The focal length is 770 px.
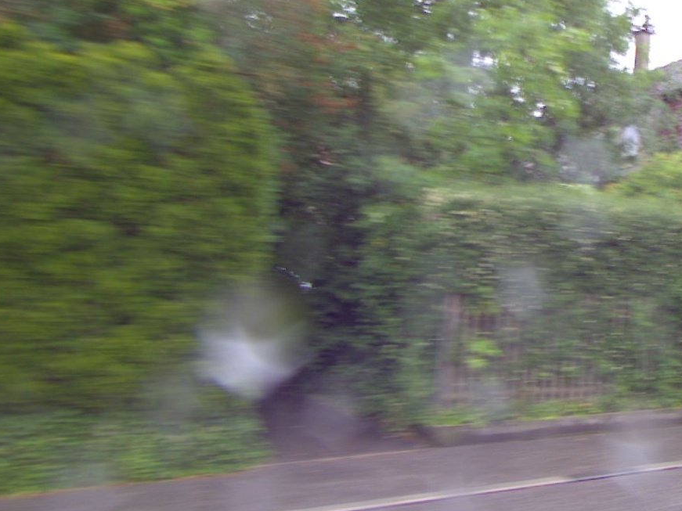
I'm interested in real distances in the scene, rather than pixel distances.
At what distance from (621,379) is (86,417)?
16.9 ft

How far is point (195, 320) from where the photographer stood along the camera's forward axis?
650cm

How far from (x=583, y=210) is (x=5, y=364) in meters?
5.22

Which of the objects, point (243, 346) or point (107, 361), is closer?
point (107, 361)

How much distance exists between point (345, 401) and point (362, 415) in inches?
20.1

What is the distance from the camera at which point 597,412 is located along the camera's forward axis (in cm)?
767

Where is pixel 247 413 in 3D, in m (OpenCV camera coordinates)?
(-0.75, 1.26, 6.63)

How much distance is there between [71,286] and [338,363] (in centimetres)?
404

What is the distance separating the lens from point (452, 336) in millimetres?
7326

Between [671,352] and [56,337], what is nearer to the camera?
[56,337]

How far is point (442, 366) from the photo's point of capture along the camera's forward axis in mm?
7313

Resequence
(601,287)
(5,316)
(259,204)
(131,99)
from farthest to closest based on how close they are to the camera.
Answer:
(601,287) → (259,204) → (131,99) → (5,316)

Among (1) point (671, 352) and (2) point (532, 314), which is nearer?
(2) point (532, 314)

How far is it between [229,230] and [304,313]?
184 inches

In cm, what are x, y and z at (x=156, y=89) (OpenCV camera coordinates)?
(-141, -127, 665)

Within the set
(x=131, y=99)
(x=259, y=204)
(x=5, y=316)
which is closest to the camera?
(x=5, y=316)

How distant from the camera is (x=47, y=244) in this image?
6250 mm

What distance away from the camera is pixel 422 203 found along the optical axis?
7550 mm

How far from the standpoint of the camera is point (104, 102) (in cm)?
646

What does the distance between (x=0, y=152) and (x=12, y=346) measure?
4.38ft

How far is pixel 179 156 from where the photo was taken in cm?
677

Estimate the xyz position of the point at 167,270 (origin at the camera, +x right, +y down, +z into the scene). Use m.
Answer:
(-1.31, 0.12, 6.48)

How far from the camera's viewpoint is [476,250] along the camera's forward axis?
7.49 metres
